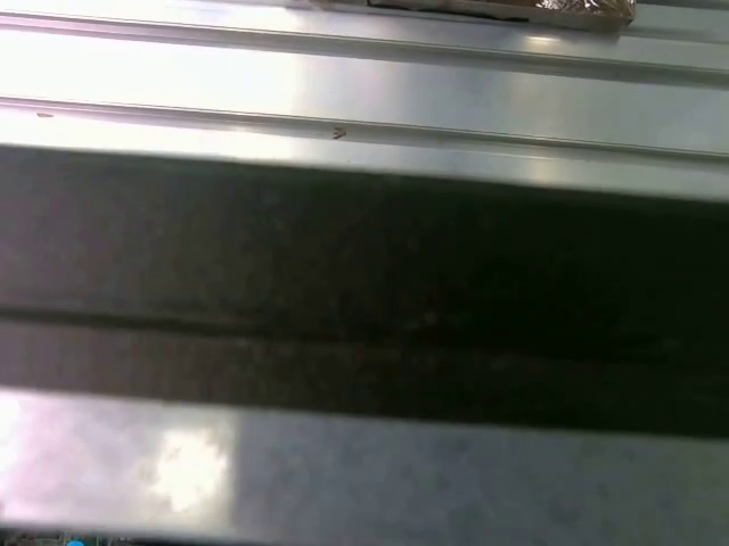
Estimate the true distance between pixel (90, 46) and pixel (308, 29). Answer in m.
~0.10 m
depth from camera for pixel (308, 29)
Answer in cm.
21 cm from the camera.
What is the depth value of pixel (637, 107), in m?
The camera is 0.20 m from pixel (637, 107).
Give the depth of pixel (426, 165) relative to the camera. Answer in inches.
8 in from the camera.
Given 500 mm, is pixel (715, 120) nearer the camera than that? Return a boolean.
true
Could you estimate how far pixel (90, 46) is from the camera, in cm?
20 cm, roughly.
